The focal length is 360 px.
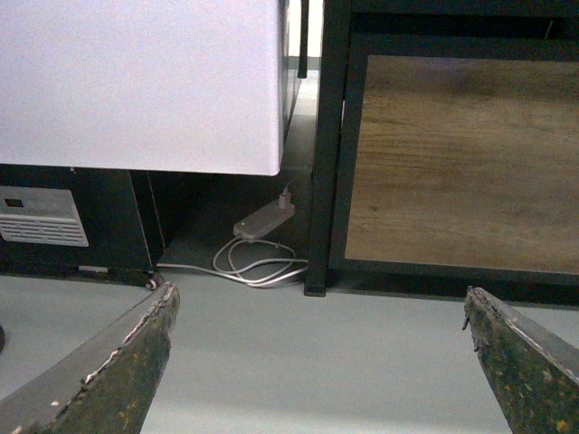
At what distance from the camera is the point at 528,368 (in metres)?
0.08

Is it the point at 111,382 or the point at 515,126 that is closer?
the point at 111,382

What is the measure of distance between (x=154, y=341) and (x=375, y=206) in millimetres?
676

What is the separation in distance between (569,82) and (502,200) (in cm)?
21.9

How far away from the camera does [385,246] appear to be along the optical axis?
77.0 centimetres

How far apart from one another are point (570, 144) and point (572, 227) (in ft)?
0.61

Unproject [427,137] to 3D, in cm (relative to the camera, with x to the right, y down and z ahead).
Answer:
(24.7, -14.8, 64.0)

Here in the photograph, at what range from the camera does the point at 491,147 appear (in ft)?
2.08

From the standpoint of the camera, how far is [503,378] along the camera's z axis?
84 mm

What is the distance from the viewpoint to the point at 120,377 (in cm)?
7.2

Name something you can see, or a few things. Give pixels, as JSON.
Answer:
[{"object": "floor", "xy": [298, 372]}]

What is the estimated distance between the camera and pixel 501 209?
2.291 feet

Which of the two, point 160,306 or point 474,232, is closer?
point 160,306

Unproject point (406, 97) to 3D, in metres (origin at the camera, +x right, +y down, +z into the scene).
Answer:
(0.200, -0.210, 0.610)

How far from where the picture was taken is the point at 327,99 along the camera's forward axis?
0.62 meters

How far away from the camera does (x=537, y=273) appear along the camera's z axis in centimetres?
76.8

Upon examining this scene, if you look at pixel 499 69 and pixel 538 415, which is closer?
pixel 538 415

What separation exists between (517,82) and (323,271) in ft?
1.70
